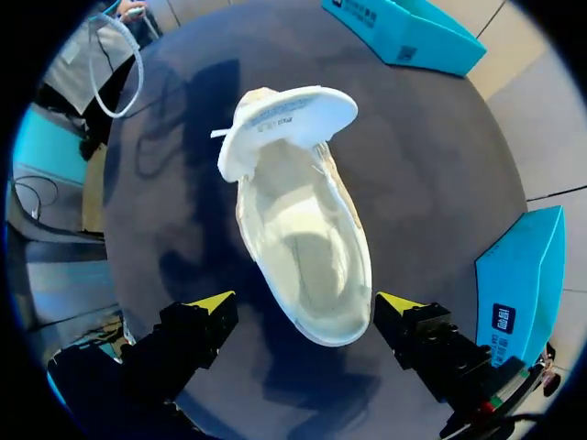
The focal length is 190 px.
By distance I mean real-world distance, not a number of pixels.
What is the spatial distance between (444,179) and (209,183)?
0.351 metres

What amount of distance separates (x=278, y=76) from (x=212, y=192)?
0.222m

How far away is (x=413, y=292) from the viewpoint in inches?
9.06

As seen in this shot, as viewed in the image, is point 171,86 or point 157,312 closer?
point 157,312

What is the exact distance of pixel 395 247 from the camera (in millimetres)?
234

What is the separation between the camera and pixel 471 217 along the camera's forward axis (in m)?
0.241

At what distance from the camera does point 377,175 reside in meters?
0.240

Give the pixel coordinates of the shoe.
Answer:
(302,247)

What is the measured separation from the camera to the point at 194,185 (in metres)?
0.234

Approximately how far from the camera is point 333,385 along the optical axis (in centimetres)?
21.7

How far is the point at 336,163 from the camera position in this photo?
24.0 centimetres

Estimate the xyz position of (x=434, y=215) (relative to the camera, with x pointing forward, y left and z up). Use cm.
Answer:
(23.9, -18.7, 1.4)

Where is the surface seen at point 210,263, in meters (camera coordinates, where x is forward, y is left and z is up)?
(0.227, 0.125, -0.050)

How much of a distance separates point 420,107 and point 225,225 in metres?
0.374

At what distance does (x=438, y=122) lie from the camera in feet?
0.830

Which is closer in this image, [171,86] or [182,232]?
[182,232]

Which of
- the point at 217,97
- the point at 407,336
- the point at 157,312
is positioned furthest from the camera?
the point at 217,97

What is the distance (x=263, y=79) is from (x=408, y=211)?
1.016ft
